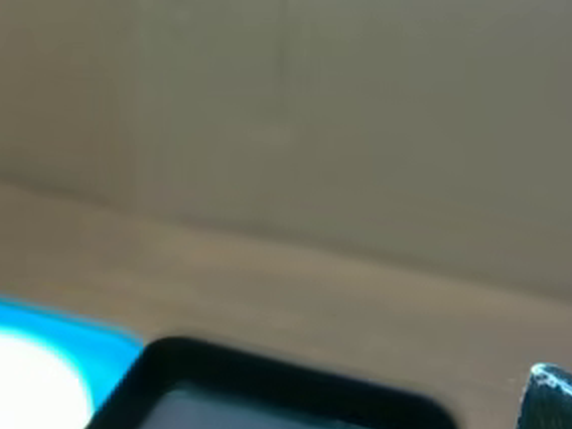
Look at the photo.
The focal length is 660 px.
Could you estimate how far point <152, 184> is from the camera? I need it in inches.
27.1 in.
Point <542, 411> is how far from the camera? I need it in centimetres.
9.6 cm.
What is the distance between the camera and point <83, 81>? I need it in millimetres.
662 mm.
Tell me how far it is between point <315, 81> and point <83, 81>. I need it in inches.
9.8 in.
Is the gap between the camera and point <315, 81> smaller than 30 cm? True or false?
False.
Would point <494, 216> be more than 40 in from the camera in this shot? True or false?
False.
